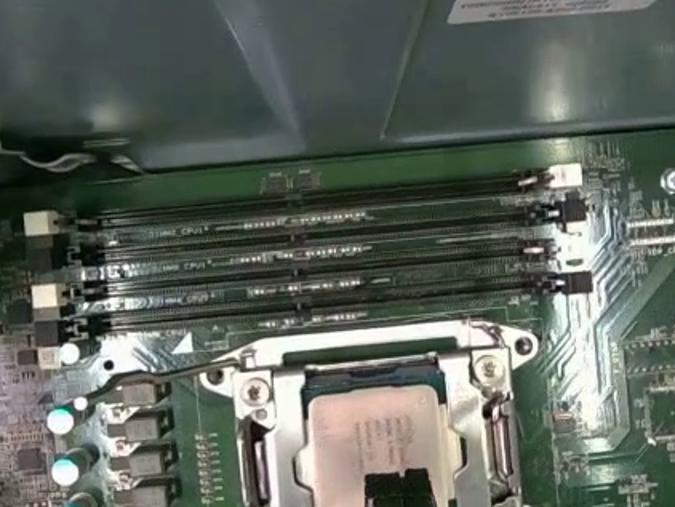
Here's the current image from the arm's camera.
Query: Tell me if the green motherboard near (653, 407) is nearer to the camera than 480 millimetres. Reply YES or NO.
Result: YES
Query: Tell me the distance between the camera and the cpu cover near (496, 439). Measure in millimetres. Reply in plain English.
Result: From where the picture was taken, the cpu cover near (496, 439) is about 187 millimetres away.
Query: What distance separates the spot at (271, 395) from the camera? Measure in millimetres. Reply in plain English.
Result: From the viewpoint of this photo, the spot at (271, 395) is 189 millimetres away.
Query: Ranking the spot at (307, 13) and the spot at (11, 323) by distance from the camera, which comes out farther? Reply in plain English.
Result: Between the spot at (307, 13) and the spot at (11, 323), the one lying at greater depth is the spot at (11, 323).
Query: If I'm looking through this camera, how far away is the spot at (618, 499)? Measure in millimetres. Reply in plain English.
Result: Relative to the camera, the spot at (618, 499) sits at a depth of 193 millimetres.
